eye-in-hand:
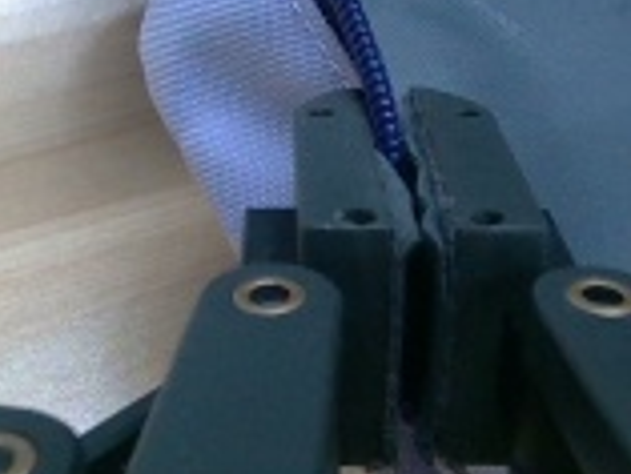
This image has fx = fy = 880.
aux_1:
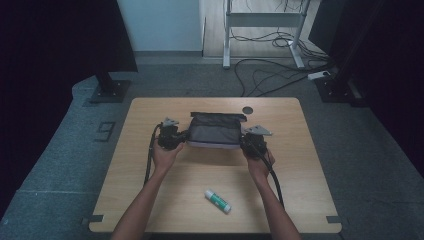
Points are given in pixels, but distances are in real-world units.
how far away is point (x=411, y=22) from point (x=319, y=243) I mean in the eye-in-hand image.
Roughly 79 millimetres
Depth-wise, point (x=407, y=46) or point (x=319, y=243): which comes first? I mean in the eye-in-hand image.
Point (x=319, y=243)
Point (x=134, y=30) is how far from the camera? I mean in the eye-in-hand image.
Roughly 235 millimetres
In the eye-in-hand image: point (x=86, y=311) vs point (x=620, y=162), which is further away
Point (x=86, y=311)
